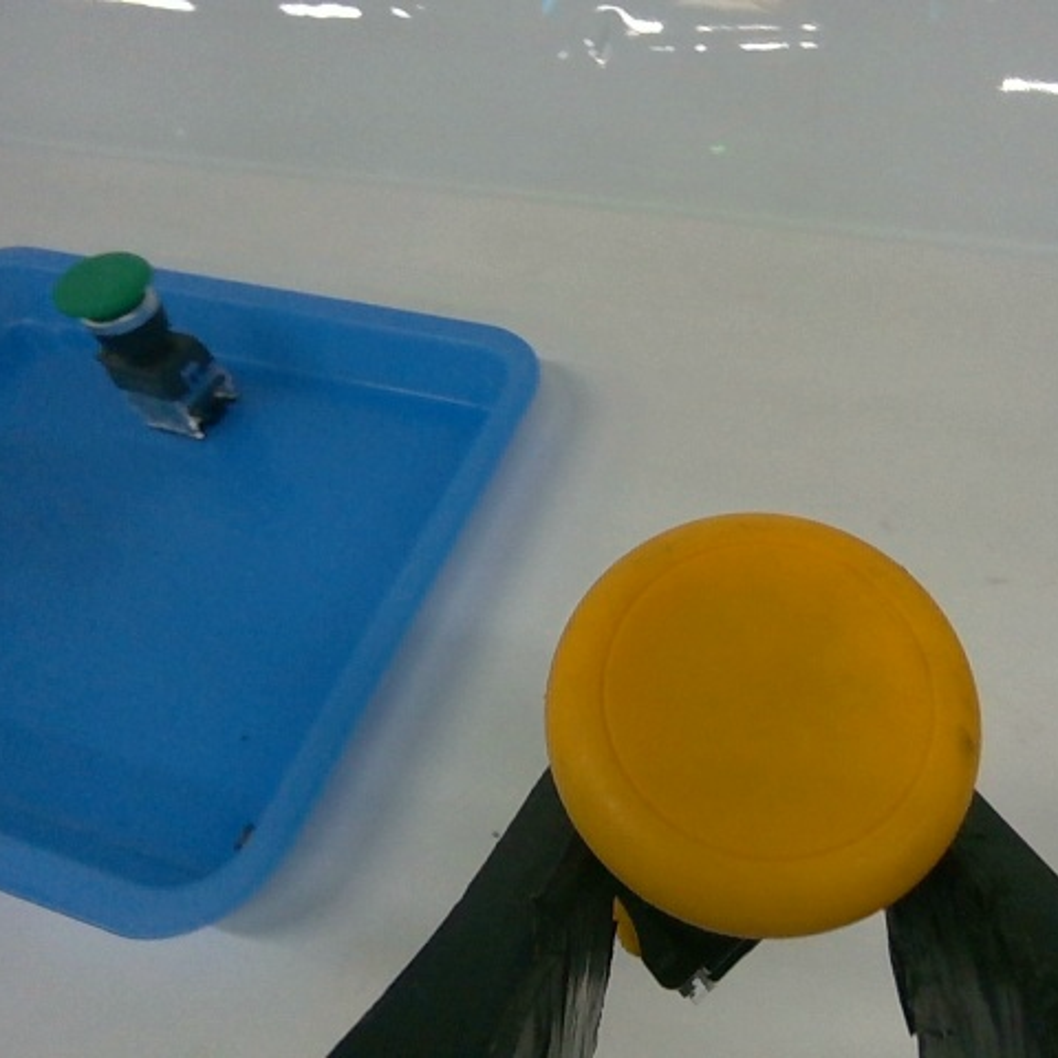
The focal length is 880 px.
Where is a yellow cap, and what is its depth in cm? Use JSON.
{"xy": [763, 721], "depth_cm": 7.2}
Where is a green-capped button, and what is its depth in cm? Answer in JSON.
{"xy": [102, 287], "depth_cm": 34.1}
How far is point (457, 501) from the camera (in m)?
0.329
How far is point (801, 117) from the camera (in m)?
0.454
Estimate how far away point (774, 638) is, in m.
0.076
